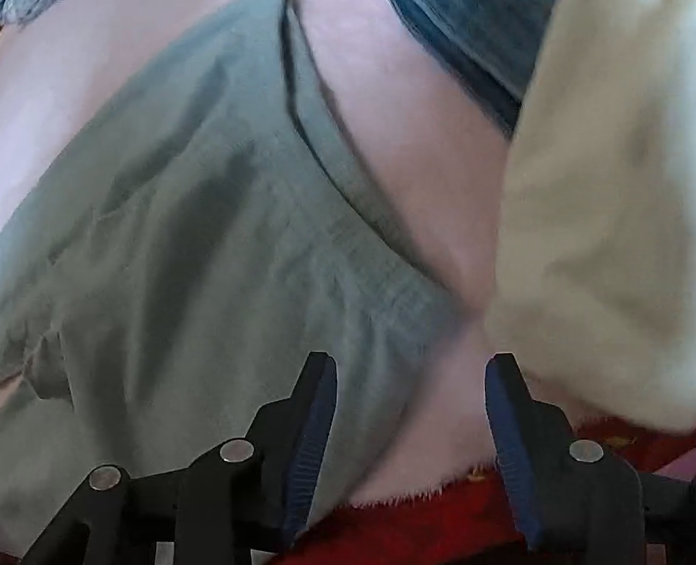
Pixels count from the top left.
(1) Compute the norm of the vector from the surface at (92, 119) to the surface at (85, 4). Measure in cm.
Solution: About 36.5 centimeters.
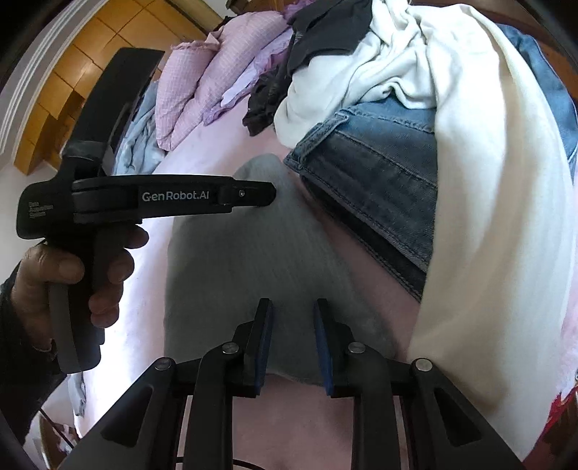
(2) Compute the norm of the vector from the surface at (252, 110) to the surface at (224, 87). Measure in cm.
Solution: About 36.8 centimeters.
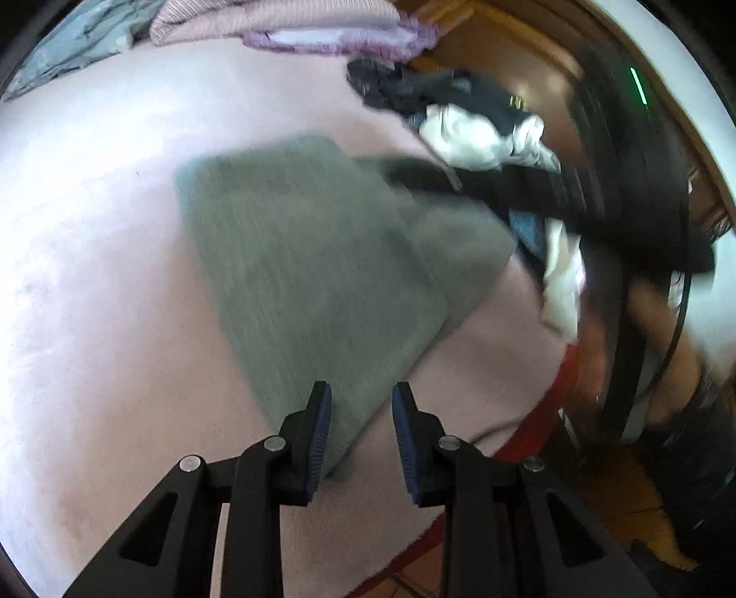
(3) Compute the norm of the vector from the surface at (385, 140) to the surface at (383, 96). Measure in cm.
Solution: About 12.4 centimeters.
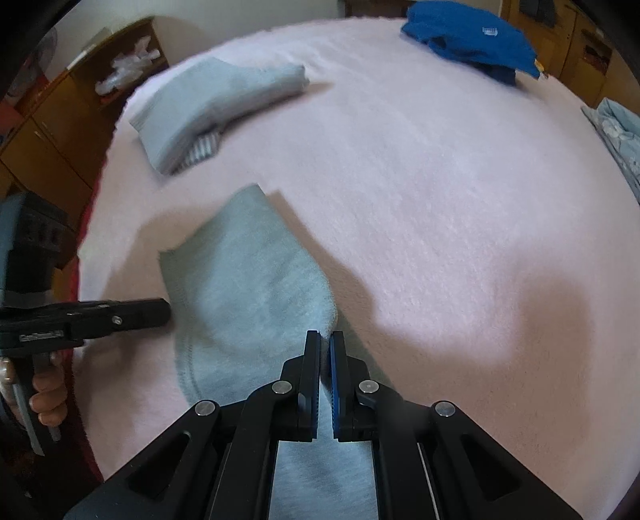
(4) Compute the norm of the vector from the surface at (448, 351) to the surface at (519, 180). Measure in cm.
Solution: About 18.0 centimeters.
